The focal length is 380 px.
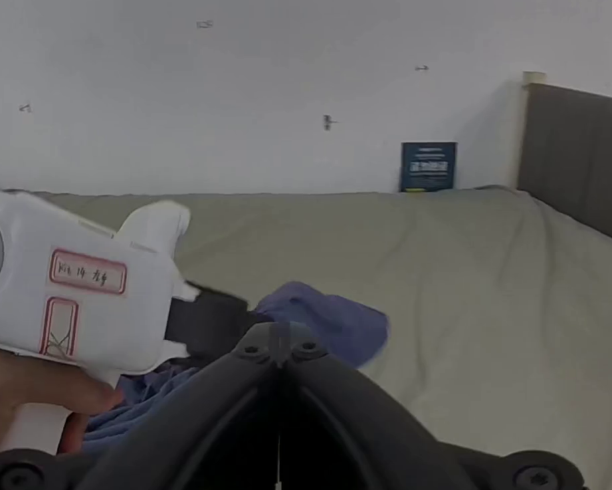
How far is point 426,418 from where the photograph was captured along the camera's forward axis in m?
0.380

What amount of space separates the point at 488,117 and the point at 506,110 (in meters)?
0.065

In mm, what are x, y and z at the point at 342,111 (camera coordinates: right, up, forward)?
(105, 364, 990)

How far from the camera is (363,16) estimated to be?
0.869 meters

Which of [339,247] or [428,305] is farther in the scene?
[339,247]

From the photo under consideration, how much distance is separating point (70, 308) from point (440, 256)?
64.1cm

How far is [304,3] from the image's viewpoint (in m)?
0.848

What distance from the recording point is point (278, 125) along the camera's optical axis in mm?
1002

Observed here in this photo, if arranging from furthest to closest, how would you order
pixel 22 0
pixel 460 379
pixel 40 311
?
pixel 22 0
pixel 460 379
pixel 40 311

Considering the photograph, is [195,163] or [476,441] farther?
[195,163]

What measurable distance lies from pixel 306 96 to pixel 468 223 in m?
0.537

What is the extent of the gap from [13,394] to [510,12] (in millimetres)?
1264

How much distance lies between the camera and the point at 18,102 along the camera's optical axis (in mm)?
923

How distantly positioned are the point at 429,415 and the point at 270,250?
1.404ft

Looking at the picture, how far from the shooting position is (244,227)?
0.804 metres

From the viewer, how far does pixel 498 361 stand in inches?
17.25

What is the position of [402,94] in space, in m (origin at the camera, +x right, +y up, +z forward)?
(0.276, 0.409, 0.973)

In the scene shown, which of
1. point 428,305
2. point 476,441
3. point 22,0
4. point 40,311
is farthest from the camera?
point 22,0

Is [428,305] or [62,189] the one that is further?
[62,189]

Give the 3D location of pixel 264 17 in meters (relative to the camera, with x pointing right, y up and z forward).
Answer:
(-0.106, 0.593, 0.861)

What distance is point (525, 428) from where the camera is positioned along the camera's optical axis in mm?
347

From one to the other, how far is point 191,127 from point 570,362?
3.325ft

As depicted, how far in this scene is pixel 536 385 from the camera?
15.48 inches
